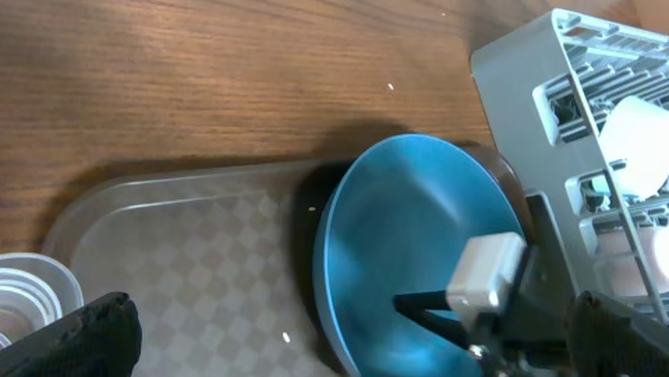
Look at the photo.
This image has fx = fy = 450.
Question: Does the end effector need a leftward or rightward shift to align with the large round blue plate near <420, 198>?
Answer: right

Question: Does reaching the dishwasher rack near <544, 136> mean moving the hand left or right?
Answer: right

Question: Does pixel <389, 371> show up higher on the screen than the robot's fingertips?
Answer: no

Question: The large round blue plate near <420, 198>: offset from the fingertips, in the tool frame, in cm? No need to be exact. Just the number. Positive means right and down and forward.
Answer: (6, 13, 26)

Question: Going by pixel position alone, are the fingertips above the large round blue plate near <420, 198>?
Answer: no

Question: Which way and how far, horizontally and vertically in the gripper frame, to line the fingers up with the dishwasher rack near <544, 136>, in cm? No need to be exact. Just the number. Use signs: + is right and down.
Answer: (19, 11)

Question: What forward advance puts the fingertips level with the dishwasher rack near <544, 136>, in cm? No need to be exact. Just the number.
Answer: 34

